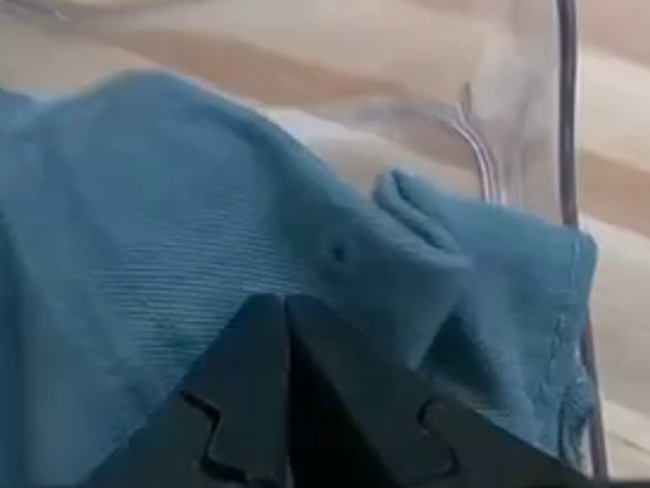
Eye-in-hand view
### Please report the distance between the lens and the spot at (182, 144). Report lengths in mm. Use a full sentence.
From where the picture was taken, the spot at (182, 144) is about 120 millimeters away.

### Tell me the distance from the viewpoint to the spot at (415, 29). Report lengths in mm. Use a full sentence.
In camera coordinates, the spot at (415, 29) has a depth of 235 millimeters.

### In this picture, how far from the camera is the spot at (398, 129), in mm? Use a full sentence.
Seen from the camera, the spot at (398, 129) lies at a depth of 232 millimeters.

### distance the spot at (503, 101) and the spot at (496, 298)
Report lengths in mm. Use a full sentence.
The 3D distance between the spot at (503, 101) and the spot at (496, 298) comes to 111 millimeters.

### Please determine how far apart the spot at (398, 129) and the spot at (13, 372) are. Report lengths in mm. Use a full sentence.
The direct distance between the spot at (398, 129) and the spot at (13, 372) works out to 143 millimeters.

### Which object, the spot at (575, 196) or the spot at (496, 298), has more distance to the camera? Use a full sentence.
Seen from the camera, of the spot at (575, 196) and the spot at (496, 298) the further one is the spot at (575, 196).

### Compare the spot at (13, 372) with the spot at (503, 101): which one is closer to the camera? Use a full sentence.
The nearer to the camera, of the spot at (13, 372) and the spot at (503, 101), is the spot at (13, 372).

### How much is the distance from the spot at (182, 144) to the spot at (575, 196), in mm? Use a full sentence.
The estimated distance from the spot at (575, 196) to the spot at (182, 144) is 134 millimeters.

